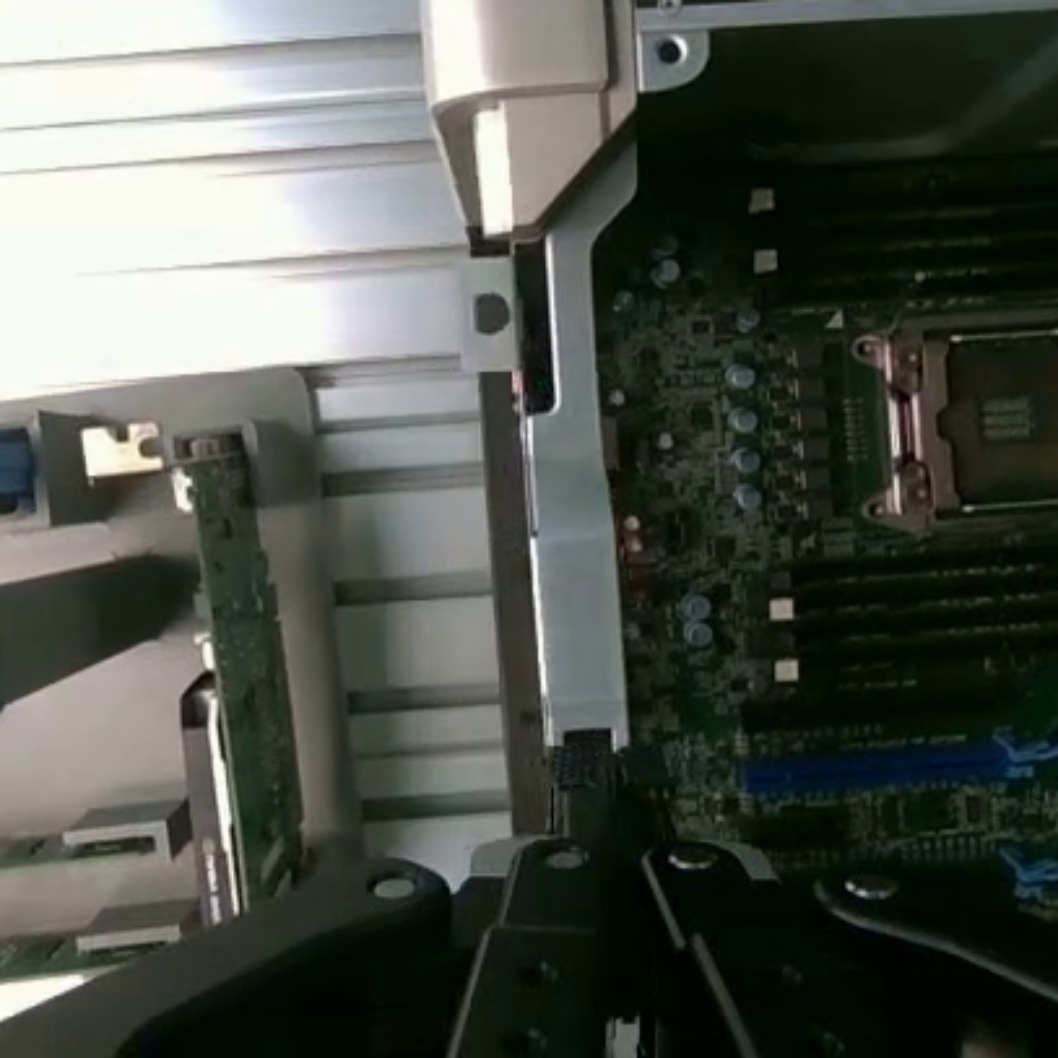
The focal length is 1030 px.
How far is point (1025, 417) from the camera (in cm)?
35.5
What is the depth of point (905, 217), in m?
0.357
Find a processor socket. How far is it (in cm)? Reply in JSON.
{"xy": [1007, 401], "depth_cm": 35.5}
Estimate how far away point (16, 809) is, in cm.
36.1
